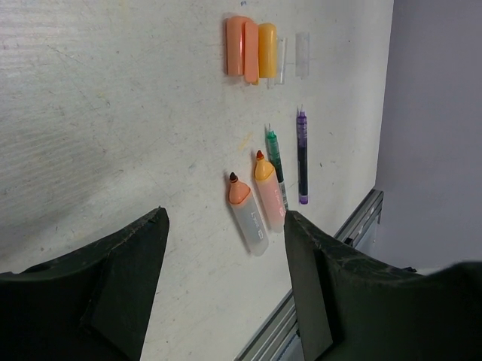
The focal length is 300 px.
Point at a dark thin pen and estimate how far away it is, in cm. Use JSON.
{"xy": [302, 124], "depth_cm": 32.1}
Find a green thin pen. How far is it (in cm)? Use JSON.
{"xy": [272, 139], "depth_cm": 27.9}
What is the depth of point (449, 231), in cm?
63.1
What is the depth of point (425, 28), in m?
0.51
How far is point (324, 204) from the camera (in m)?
0.44
